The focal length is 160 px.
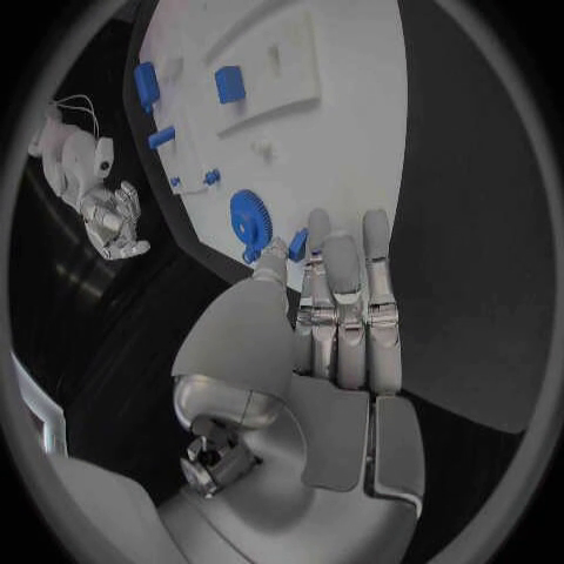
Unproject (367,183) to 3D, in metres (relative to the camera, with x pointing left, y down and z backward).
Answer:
(-0.059, -0.056, -0.096)

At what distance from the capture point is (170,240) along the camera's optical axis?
42.19 inches

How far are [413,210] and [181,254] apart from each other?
146.7cm

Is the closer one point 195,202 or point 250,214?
point 250,214

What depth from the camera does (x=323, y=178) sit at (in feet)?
0.371

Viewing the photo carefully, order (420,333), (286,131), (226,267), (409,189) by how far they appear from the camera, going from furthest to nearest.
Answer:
(226,267) → (420,333) → (286,131) → (409,189)

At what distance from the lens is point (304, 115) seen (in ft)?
0.289

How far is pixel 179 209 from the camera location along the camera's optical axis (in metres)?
0.373

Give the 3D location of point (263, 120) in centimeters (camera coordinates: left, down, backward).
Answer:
(1.6, -10.6, -10.5)

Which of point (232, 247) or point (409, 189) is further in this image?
point (232, 247)

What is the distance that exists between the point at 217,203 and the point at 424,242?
0.254 m

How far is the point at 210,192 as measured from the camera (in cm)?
21.3

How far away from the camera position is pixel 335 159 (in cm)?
9.9

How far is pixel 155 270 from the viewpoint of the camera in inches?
39.99

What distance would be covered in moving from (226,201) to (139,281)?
121.9 centimetres

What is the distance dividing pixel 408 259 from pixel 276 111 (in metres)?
0.139

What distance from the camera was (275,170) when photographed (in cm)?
13.3

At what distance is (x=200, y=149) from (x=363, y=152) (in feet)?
0.640

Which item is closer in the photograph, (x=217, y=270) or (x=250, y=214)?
(x=250, y=214)

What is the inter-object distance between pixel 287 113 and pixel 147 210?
125.1 cm

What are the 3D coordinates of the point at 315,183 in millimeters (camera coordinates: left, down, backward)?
(-26, -65, -120)

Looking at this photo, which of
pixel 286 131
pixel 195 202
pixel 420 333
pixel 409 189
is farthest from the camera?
pixel 195 202

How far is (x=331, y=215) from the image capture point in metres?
0.130
